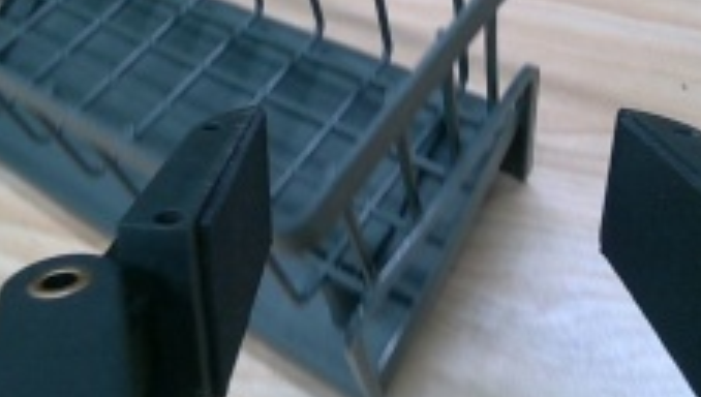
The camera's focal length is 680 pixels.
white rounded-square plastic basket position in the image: not in the image
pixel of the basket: x=193, y=60
